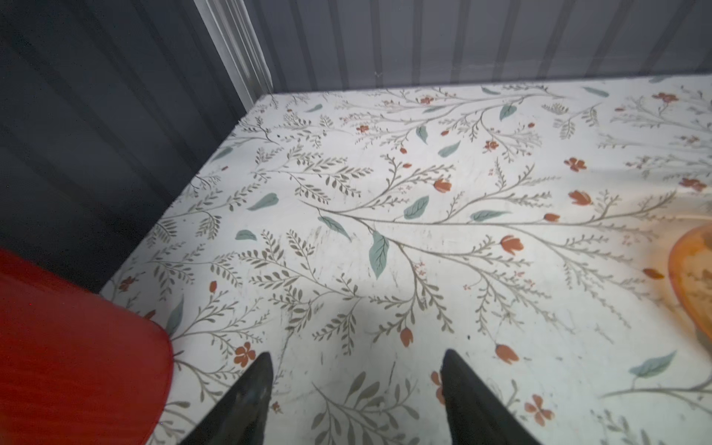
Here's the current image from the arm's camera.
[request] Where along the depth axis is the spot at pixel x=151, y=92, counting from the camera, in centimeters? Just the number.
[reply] 28.7
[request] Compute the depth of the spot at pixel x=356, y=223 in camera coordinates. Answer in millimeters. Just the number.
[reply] 220
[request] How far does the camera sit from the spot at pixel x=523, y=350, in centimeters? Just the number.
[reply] 14.6
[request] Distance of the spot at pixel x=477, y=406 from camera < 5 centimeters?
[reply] no
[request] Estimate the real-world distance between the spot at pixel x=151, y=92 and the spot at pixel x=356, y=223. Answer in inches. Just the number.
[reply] 11.1
